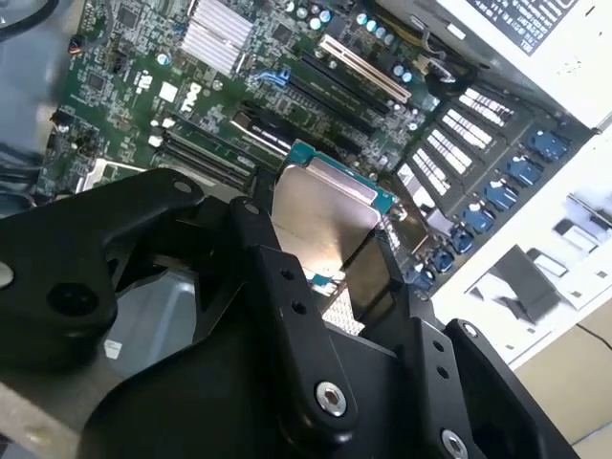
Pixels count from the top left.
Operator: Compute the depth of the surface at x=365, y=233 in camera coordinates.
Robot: 15.0 cm
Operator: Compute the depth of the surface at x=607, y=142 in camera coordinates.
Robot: 19.9 cm
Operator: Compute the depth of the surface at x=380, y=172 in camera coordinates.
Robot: 36.8 cm
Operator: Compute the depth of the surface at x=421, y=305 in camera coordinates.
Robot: 11.4 cm
